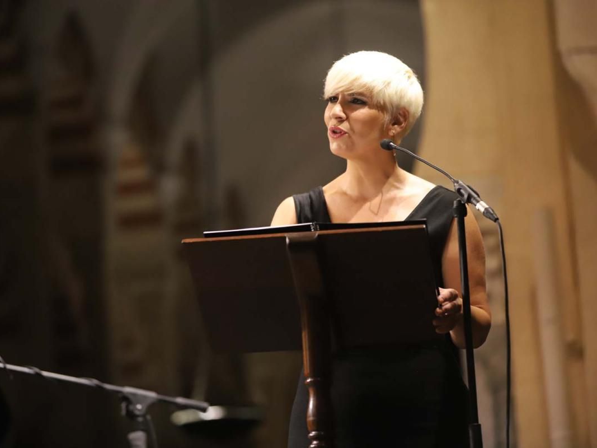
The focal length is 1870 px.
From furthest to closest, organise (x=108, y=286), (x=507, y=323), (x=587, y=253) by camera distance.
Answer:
1. (x=108, y=286)
2. (x=587, y=253)
3. (x=507, y=323)

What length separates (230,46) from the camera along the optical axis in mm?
14659

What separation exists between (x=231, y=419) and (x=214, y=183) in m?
1.97

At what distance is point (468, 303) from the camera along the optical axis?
481cm

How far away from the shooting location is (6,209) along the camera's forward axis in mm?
13806

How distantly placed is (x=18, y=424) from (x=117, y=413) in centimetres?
104

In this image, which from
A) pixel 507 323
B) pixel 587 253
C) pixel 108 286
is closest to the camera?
pixel 507 323

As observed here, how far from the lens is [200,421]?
14011 millimetres

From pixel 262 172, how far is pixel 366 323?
1002 centimetres

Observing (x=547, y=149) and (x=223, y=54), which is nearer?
(x=547, y=149)

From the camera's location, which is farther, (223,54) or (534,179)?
(223,54)

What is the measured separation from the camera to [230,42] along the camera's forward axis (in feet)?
48.0

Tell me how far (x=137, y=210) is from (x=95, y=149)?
57 centimetres

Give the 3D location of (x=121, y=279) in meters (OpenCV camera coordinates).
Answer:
(-1.35, 0.42, 14.26)

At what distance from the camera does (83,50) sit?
14616mm

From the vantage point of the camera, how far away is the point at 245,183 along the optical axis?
48.1 feet

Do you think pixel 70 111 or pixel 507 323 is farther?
pixel 70 111

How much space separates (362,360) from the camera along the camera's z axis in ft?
16.0

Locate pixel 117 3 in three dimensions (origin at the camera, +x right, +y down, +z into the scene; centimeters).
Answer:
(-141, -172, 1459)

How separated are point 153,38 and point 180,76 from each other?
0.37 m

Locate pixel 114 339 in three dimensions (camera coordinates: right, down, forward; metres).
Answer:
(-1.37, 0.86, 13.94)

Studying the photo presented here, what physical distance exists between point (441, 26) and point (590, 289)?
2.16 m

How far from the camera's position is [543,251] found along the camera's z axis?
957cm
